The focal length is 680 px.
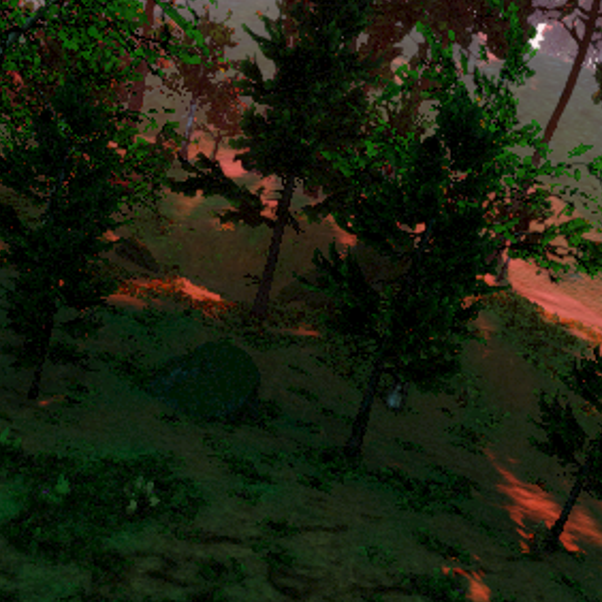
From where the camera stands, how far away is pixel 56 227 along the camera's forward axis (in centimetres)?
1603

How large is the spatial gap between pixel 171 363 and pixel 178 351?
227 cm

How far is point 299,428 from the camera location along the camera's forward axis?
18.3m

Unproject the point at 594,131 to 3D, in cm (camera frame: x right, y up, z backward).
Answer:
(3374, 1874, -7953)

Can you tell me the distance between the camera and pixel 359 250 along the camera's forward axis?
32880 millimetres

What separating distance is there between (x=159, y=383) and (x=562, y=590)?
10.9 m

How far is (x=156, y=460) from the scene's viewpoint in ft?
44.9

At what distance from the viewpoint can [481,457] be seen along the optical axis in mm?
20724

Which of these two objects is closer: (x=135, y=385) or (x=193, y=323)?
(x=135, y=385)

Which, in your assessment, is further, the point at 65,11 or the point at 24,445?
the point at 65,11

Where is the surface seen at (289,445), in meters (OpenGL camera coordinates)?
(-0.27, -3.67, -16.87)

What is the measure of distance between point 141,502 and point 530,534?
28.7 feet

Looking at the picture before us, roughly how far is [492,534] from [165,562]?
7913 mm

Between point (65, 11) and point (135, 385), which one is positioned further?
point (65, 11)

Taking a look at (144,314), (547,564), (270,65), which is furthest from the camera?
(270,65)

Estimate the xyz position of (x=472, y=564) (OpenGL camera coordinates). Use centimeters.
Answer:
(347, -537, -1284)

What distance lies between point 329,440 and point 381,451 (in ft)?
4.81

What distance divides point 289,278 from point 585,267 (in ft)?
60.1

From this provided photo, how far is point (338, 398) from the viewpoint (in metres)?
22.0

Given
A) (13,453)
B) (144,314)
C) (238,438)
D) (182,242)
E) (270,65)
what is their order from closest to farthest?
(13,453), (238,438), (144,314), (182,242), (270,65)

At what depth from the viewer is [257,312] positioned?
2922 cm

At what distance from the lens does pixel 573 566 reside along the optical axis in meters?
14.2

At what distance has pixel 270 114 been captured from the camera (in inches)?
1045
